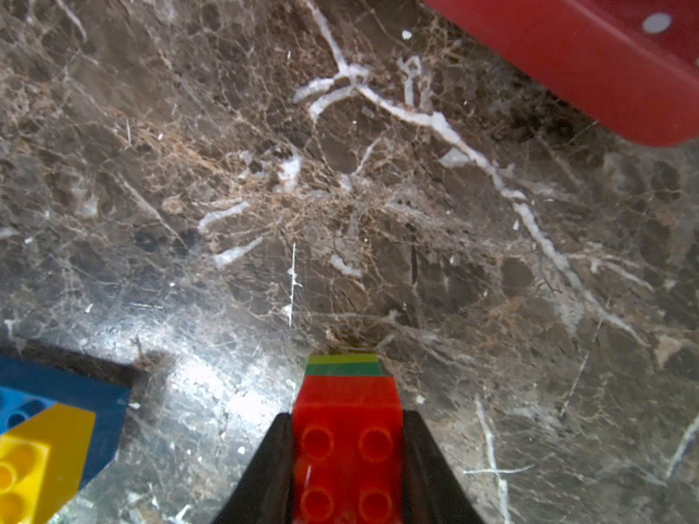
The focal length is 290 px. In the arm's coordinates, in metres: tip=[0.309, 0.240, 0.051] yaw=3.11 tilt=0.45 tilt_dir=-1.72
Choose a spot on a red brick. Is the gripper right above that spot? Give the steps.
Red brick: pixel (347, 435)
Going straight down, the gripper lands at: (350, 428)
Offset right in the image ≈ -0.001 m
Offset up in the image ≈ 0.005 m, after correcting for the viewing angle (in raw pixels, the point is below the landing spot)
Image right, in the arm's axes = (cos(yaw), sin(yaw)) = (cos(3.11), sin(3.11)) = (-1.000, 0.032)
Image up, in the arm's axes = (-sin(yaw), cos(yaw)) = (-0.032, -1.000)
Move = offset right × image right + offset up × image up = -0.001 × (-1.000, 0.032) + 0.005 × (-0.032, -1.000) = (0.001, -0.005) m
New position = tip + move = (0.309, 0.240) + (0.001, -0.005) = (0.310, 0.235) m
Distance to move = √(0.001² + (-0.005)²) = 0.005 m
Lined up (within 0.02 m)? 0.005 < 0.02, so yes
